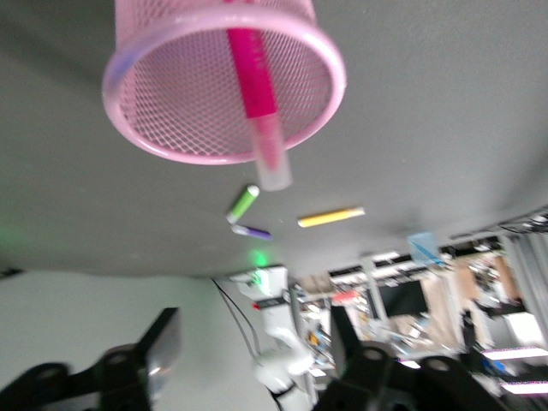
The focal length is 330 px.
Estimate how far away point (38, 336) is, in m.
0.667
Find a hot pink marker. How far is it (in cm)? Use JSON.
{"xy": [255, 103], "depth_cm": 13.2}
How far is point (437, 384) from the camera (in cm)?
9.5
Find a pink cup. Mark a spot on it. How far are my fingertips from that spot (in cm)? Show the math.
Where the fingertips would meet: at (255, 334), depth ≈ 16.4 cm
Pink cup: at (172, 103), depth ≈ 15.4 cm
Forward = object depth - fingertip depth = 15.4 - 16.4 = -1.0 cm
Right of the fingertips ≈ -3.8 cm
Down from the fingertips ≈ -11.2 cm
Total distance = √(forward² + right² + down²) = √((-1.0)² + (-3.8)² + (-11.2)²) = 11.9 cm
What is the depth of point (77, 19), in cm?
18.2
